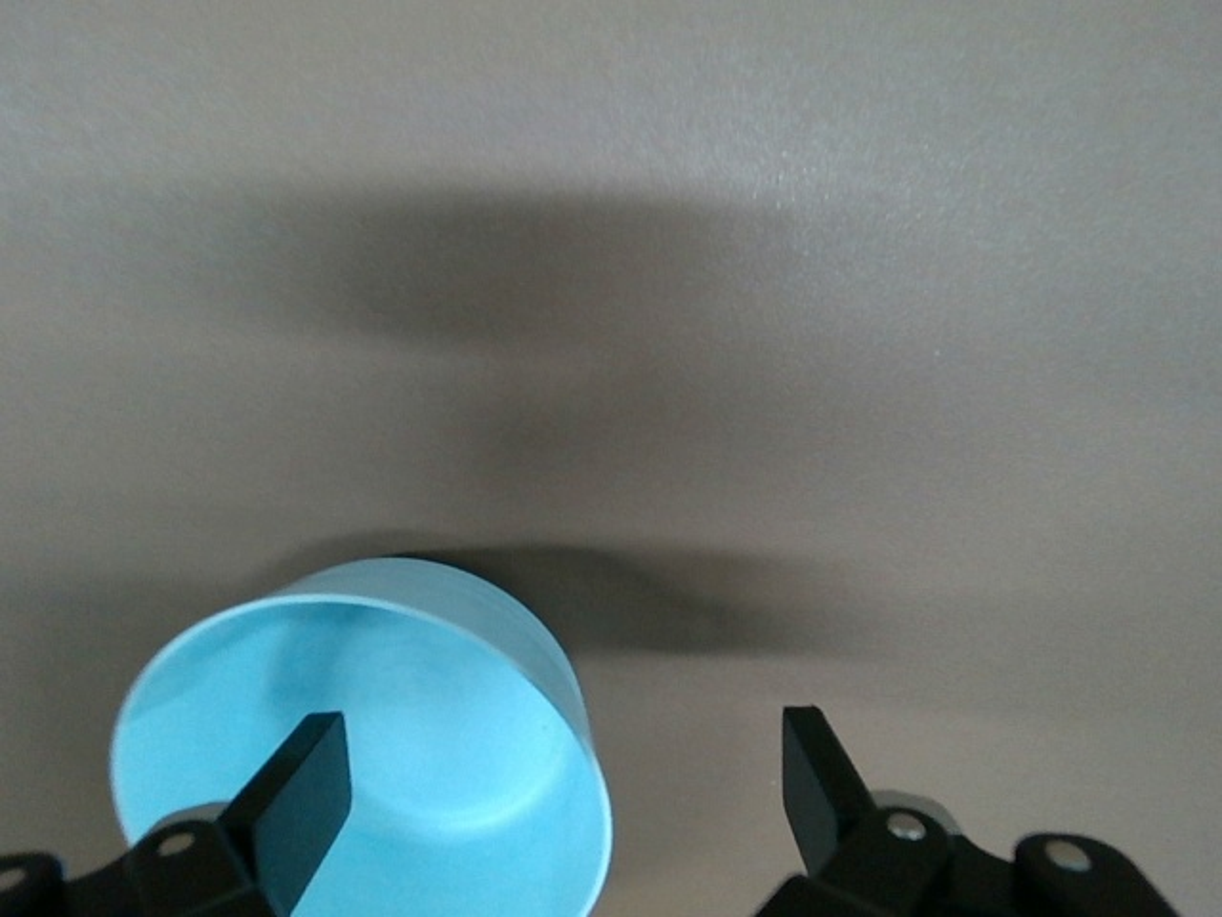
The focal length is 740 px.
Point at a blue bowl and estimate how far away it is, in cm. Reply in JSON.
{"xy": [482, 807], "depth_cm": 22.2}
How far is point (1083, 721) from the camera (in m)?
0.206
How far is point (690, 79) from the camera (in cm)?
16.4
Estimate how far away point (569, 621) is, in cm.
20.6
